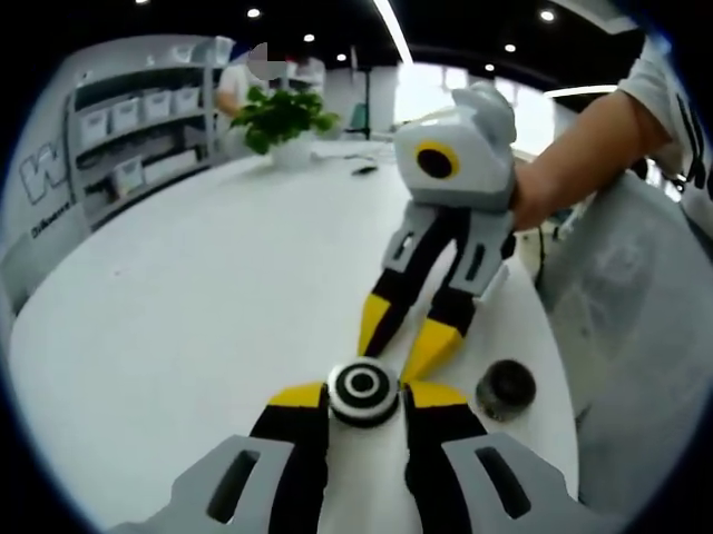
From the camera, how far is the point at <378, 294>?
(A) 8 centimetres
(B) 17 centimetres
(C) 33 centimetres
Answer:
B
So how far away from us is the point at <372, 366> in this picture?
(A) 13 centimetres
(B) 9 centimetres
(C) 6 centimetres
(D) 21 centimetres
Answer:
A
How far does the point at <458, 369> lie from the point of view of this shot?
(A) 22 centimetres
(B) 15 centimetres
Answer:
B
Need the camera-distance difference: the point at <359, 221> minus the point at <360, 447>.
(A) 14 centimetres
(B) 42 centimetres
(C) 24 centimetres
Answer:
C
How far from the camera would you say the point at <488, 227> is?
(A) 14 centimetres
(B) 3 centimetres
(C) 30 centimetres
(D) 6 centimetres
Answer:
A
